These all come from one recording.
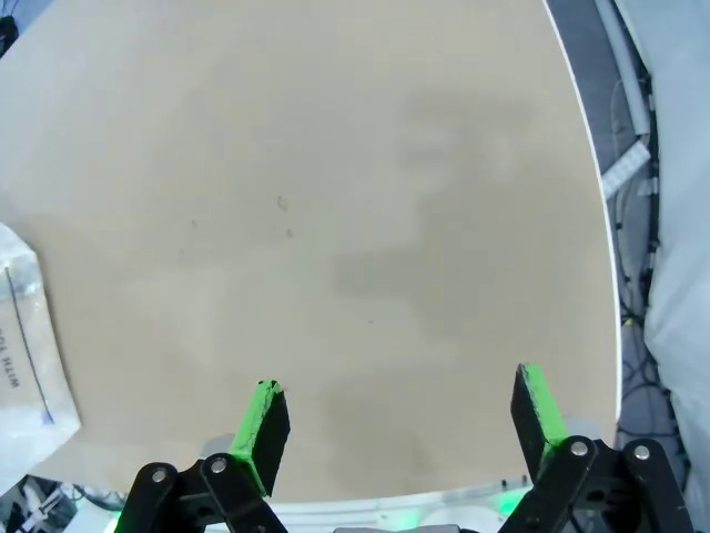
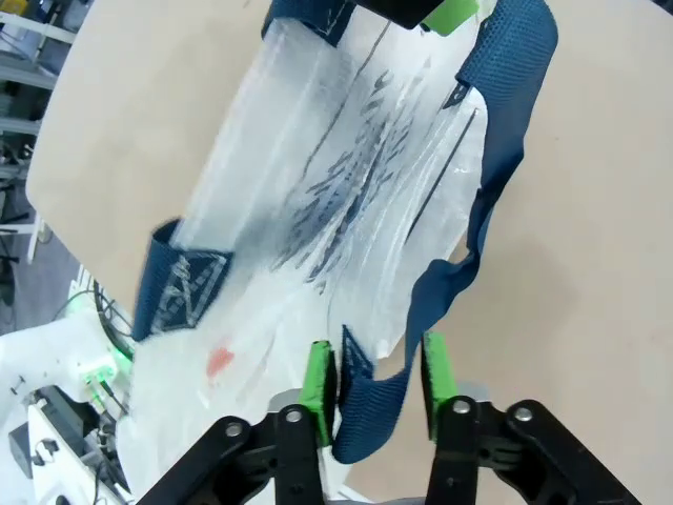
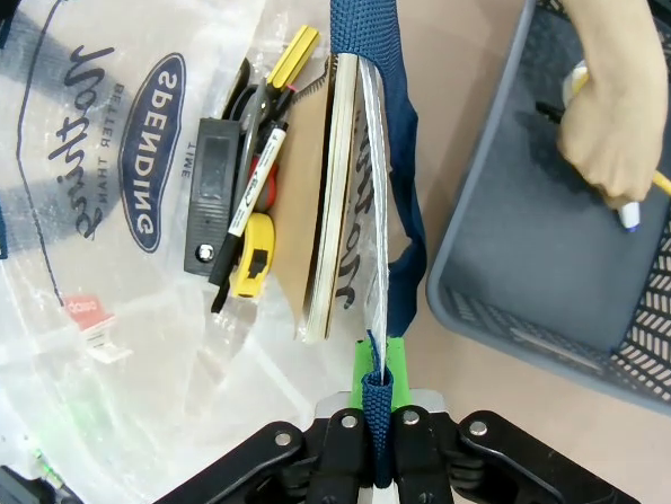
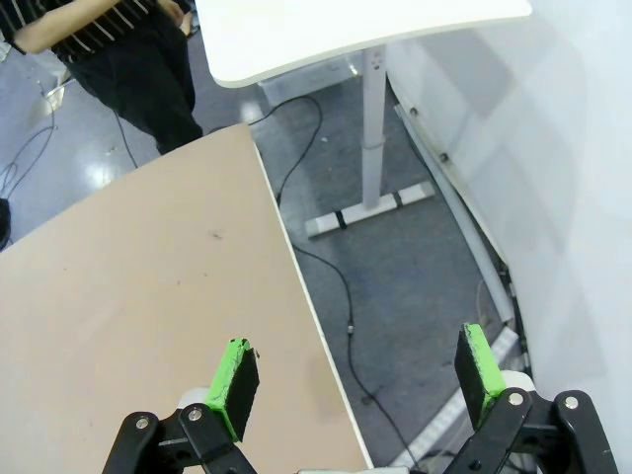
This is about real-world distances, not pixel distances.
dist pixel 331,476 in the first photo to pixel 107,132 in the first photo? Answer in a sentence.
I get 378 millimetres.

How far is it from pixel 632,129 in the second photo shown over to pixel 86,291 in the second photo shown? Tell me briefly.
About 890 millimetres.

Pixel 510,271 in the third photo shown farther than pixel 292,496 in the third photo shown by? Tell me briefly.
Roughly 231 millimetres farther from the camera.

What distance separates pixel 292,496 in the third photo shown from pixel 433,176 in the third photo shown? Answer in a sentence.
It's about 285 millimetres.

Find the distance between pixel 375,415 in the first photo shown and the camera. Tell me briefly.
322 millimetres or so.

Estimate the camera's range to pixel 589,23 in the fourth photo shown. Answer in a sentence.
That's 446 millimetres.

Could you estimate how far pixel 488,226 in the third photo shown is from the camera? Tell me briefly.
About 326 millimetres from the camera.

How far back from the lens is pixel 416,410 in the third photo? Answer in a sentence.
The camera is 102 millimetres from pixel 416,410 in the third photo.

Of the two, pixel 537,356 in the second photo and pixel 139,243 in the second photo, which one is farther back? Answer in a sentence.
Pixel 139,243 in the second photo is deeper.

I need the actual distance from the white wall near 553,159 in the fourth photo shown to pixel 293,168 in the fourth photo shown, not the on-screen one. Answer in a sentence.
My estimate is 989 millimetres.

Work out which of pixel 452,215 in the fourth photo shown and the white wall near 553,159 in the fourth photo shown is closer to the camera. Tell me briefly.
the white wall near 553,159 in the fourth photo shown

